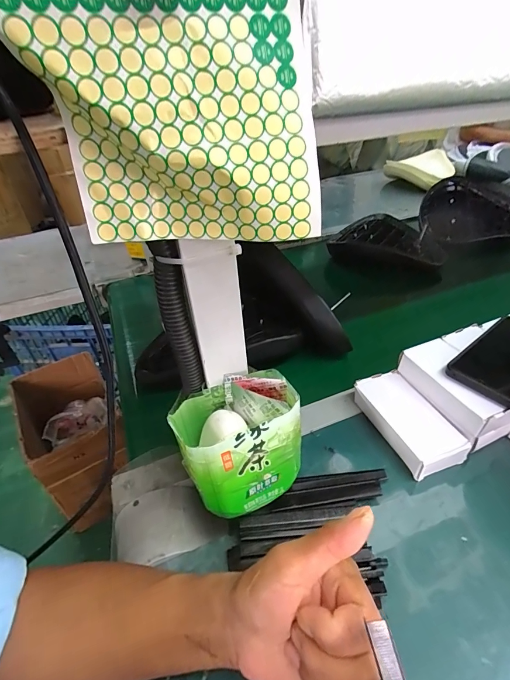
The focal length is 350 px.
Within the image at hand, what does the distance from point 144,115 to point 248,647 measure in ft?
0.98

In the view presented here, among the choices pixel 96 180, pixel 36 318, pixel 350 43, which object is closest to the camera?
pixel 96 180

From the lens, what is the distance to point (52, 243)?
106.1 centimetres

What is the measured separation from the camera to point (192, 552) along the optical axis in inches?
12.76

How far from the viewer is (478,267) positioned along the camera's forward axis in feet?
2.80

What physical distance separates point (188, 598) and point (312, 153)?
29.3 centimetres

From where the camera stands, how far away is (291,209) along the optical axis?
209 millimetres

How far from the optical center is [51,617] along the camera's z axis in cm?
24.5

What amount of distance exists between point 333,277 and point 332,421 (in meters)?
0.51

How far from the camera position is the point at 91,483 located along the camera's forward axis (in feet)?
3.34

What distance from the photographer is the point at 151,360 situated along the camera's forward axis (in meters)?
0.51

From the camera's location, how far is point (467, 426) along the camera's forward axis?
0.37 meters

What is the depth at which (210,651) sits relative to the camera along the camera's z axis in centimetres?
21.7

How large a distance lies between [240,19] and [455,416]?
1.296 feet

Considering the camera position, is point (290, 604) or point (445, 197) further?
point (445, 197)

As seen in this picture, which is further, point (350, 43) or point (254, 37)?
point (350, 43)

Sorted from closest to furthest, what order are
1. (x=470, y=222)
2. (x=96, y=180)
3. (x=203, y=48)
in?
(x=203, y=48) < (x=96, y=180) < (x=470, y=222)

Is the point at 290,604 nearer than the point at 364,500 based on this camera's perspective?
Yes

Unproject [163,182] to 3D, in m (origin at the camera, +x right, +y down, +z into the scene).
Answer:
(-0.054, -0.093, 0.203)

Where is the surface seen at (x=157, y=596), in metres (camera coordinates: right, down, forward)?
(-0.068, 0.179, 0.241)

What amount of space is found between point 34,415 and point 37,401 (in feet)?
0.18

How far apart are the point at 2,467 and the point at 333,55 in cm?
165.9

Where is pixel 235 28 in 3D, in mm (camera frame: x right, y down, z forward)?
(-10, -160, 179)
